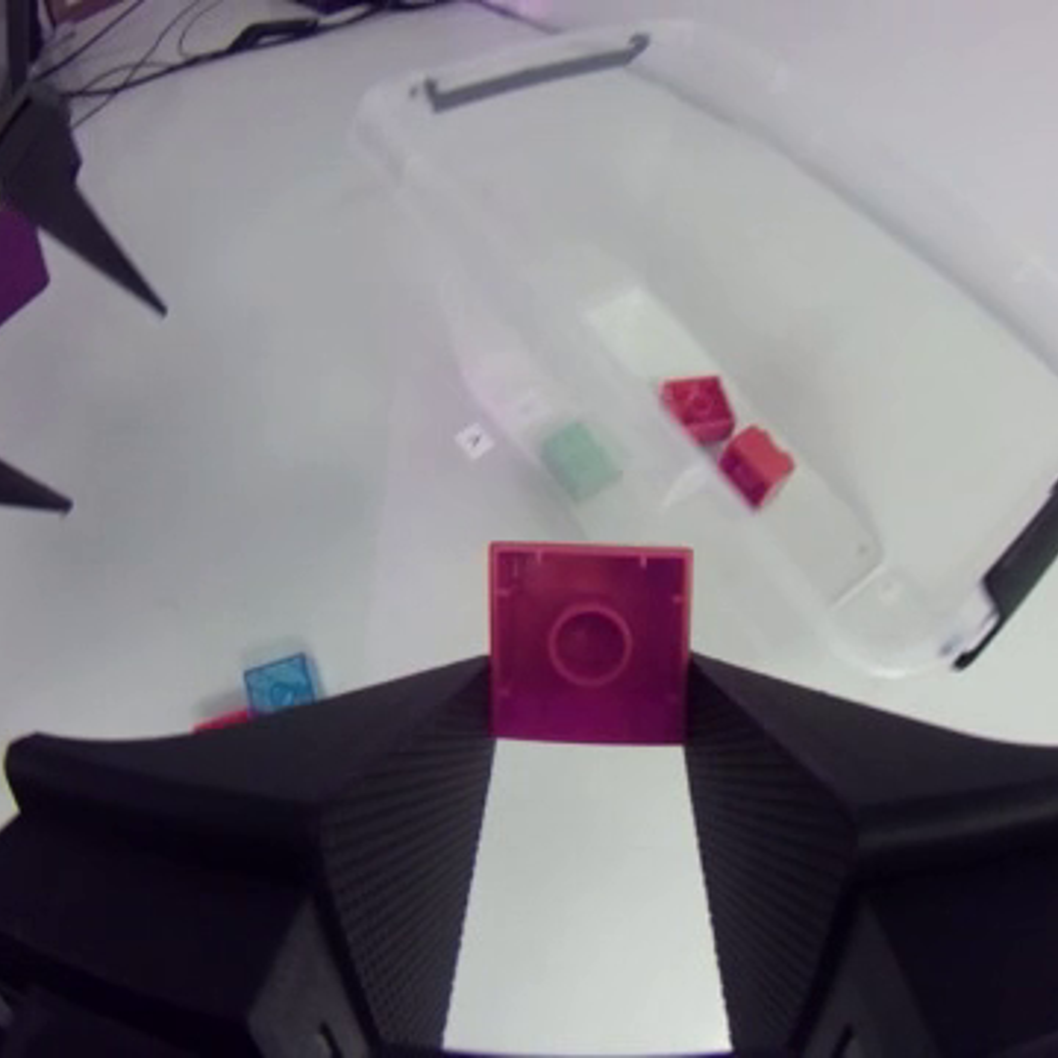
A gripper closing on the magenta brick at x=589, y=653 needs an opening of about 3.0 centimeters.
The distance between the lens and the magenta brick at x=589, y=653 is 10.1 centimeters.
